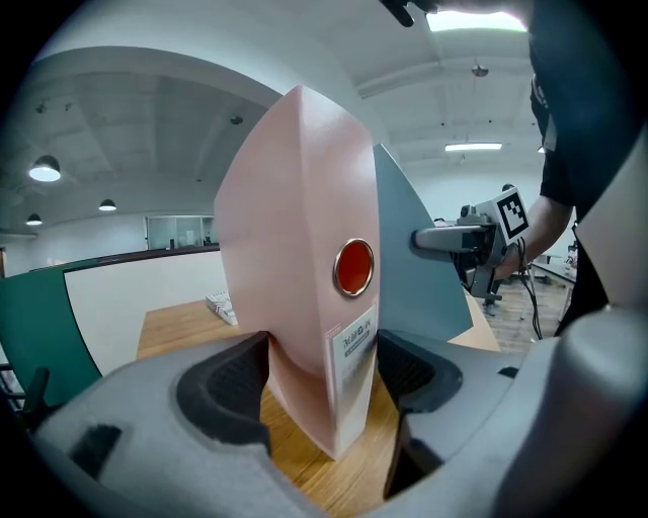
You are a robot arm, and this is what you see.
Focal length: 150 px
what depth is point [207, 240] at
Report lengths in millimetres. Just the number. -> 5077
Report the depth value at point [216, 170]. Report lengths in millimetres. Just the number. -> 3965
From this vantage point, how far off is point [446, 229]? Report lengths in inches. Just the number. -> 6
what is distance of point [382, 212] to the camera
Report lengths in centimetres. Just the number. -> 17
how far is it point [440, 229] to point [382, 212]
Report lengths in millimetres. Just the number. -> 74
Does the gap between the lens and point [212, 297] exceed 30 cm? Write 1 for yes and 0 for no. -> 1
